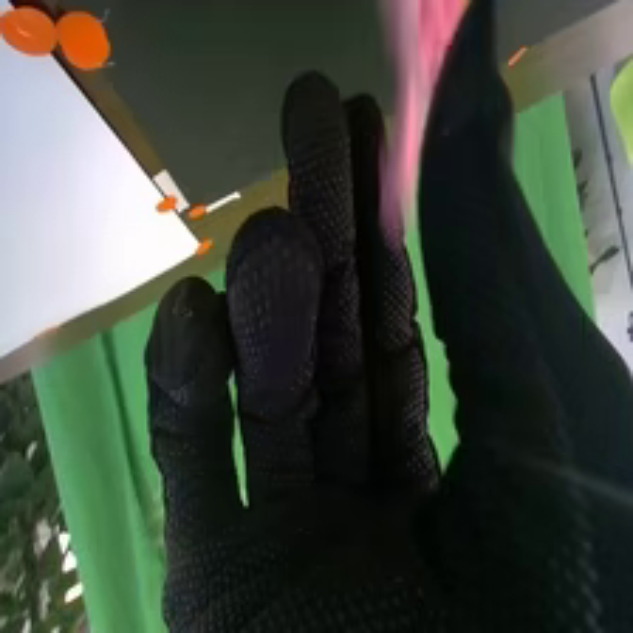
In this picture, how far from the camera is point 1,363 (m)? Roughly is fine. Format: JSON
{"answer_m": 0.29}

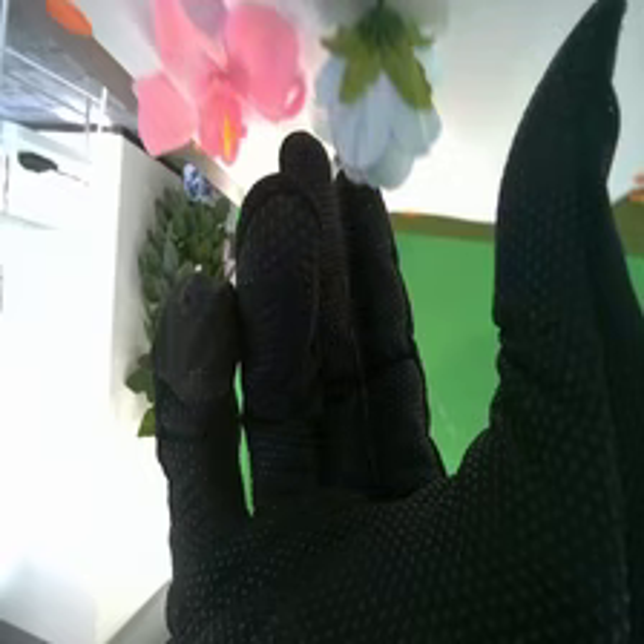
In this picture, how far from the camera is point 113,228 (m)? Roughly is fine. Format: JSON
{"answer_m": 2.45}

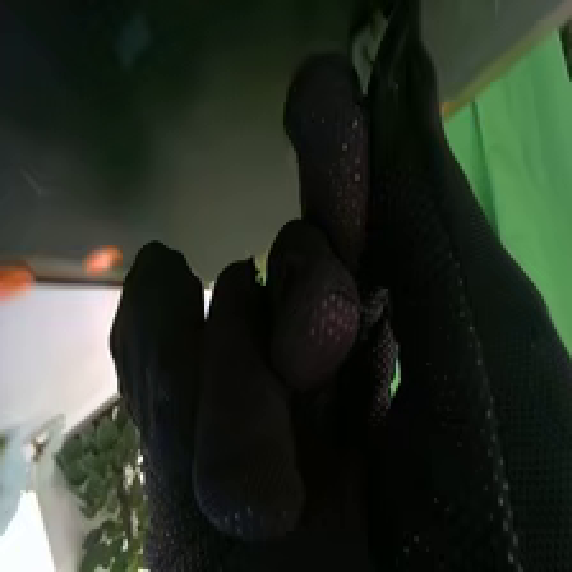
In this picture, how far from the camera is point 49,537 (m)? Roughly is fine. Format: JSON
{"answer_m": 2.30}

